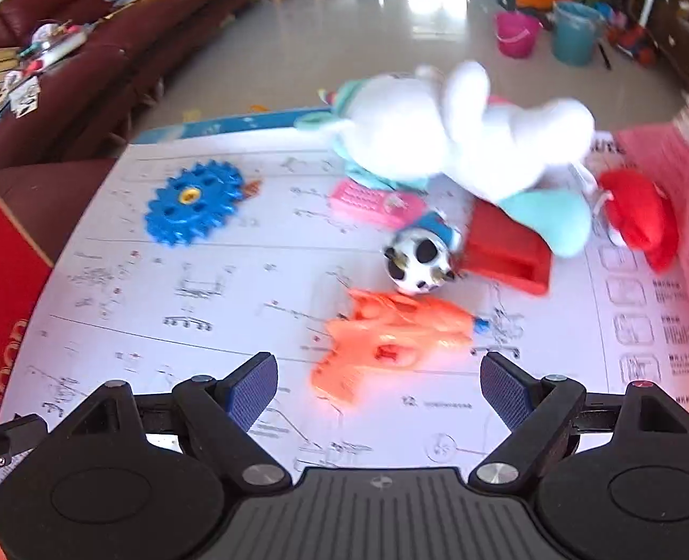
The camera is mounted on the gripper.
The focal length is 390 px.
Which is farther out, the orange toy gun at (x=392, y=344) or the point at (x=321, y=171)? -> The point at (x=321, y=171)
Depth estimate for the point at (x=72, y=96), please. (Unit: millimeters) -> 1029 mm
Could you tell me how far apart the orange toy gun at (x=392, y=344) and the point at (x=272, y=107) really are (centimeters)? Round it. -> 130 cm
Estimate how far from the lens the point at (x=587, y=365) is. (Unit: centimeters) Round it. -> 27 cm
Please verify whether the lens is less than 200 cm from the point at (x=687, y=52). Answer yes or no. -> Yes
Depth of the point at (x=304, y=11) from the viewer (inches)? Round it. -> 77 in
